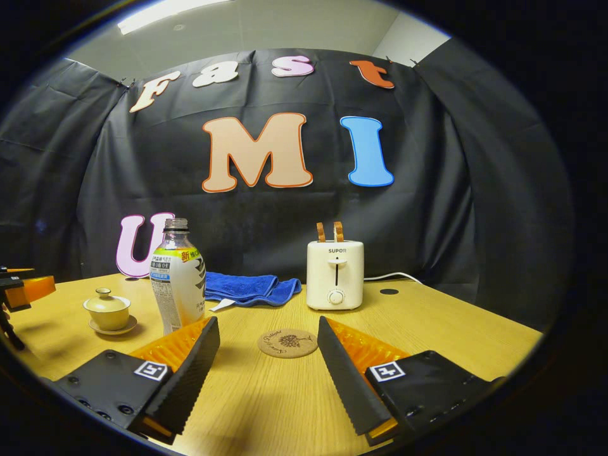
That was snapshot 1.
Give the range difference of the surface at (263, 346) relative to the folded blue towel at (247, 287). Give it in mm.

-279 millimetres.

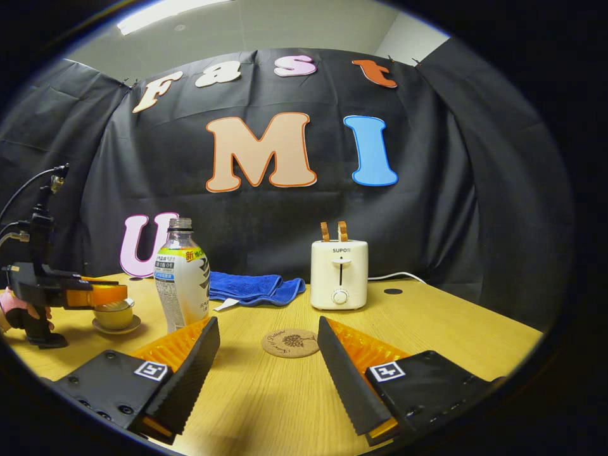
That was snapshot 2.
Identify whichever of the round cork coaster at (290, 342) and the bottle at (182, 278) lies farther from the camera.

The round cork coaster.

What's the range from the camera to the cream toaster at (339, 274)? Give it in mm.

402 millimetres.

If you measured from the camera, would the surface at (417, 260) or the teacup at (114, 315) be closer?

The teacup at (114, 315).

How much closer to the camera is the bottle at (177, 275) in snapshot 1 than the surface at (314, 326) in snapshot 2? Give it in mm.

171 millimetres.

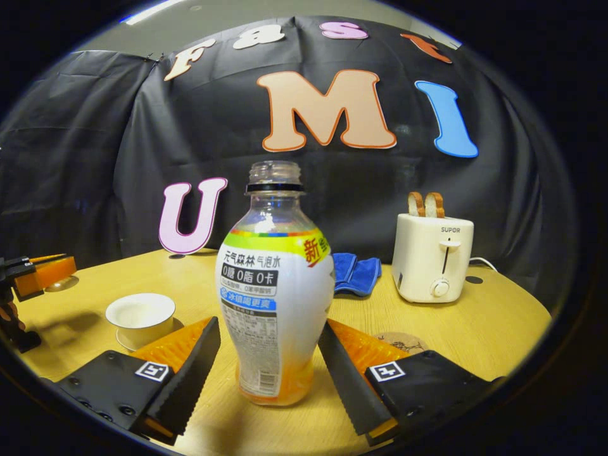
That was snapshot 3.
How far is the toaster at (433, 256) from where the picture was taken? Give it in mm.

284 millimetres.

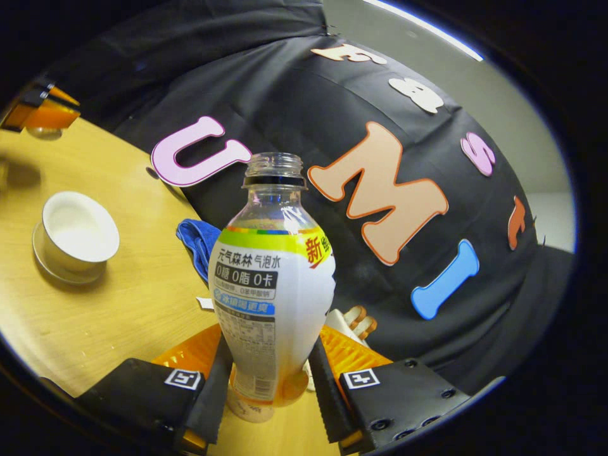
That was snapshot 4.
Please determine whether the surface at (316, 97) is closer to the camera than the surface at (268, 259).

No.

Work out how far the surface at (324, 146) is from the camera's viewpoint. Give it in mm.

576 millimetres.

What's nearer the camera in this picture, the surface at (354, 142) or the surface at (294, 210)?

The surface at (294, 210).

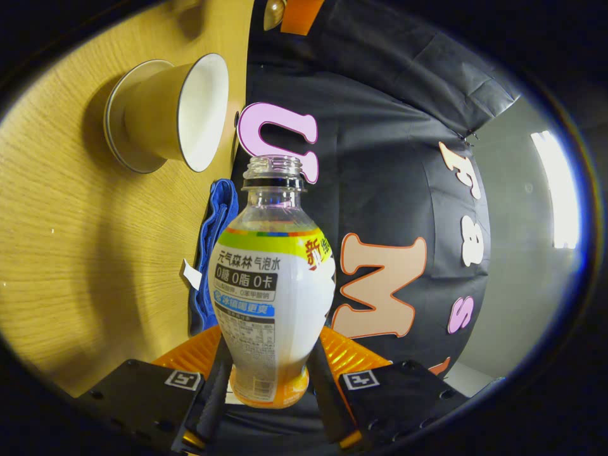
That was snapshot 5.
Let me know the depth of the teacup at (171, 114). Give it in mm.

60 millimetres.

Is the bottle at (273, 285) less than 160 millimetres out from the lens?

Yes.

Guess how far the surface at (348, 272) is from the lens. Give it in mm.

573 millimetres.

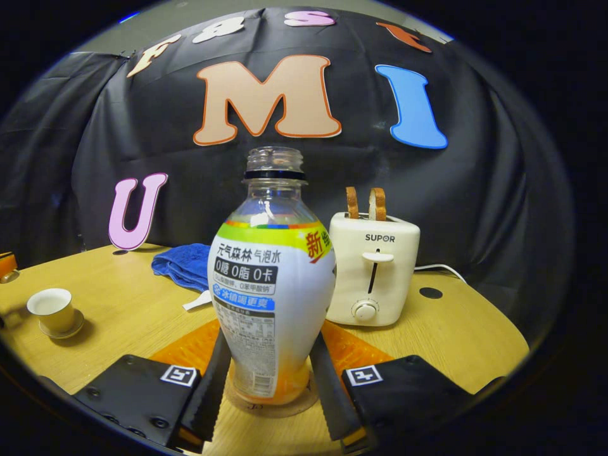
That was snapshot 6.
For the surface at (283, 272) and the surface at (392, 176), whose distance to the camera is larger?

The surface at (392, 176).

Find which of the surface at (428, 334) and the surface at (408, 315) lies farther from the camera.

The surface at (408, 315).

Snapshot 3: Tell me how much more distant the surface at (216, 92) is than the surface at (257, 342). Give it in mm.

461 millimetres.

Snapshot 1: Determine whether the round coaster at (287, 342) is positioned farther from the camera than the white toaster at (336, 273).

No.

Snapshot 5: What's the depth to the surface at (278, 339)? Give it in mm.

73 millimetres.

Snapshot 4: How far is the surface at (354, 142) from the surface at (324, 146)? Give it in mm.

98 millimetres.

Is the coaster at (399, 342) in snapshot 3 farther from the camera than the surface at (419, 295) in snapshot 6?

No.

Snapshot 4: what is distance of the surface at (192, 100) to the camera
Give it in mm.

519 millimetres.

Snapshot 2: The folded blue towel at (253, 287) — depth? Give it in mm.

532 millimetres.

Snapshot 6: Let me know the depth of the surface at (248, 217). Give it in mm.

77 millimetres.

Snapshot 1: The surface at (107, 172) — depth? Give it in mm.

543 millimetres.

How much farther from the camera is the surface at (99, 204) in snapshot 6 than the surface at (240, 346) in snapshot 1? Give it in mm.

267 millimetres.

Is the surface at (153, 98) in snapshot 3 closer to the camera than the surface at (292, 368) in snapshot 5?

No.

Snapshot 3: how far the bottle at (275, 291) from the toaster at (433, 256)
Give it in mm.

306 millimetres.

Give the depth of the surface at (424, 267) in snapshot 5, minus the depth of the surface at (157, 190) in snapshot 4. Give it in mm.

163 millimetres.

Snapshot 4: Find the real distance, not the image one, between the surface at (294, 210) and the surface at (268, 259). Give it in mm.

30 millimetres.

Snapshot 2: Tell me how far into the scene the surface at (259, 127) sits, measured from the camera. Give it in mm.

648 millimetres.

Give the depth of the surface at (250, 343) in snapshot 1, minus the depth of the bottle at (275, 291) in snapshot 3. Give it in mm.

182 millimetres.

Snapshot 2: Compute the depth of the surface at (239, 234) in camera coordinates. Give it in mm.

664 millimetres.

